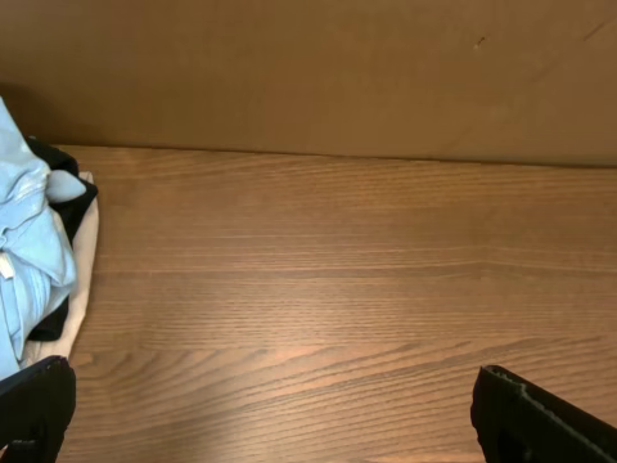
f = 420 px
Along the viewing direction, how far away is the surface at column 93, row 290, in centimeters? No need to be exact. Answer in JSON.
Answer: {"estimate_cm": 45}
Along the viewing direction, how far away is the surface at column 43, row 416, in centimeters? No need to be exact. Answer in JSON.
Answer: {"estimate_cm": 8}
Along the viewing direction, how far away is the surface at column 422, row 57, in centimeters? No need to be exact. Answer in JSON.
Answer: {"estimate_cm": 39}
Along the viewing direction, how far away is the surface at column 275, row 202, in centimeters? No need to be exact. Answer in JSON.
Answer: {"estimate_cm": 54}
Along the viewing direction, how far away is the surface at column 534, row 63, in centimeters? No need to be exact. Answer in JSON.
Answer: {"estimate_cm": 42}
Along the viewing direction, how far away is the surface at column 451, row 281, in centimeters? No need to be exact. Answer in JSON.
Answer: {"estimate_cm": 56}
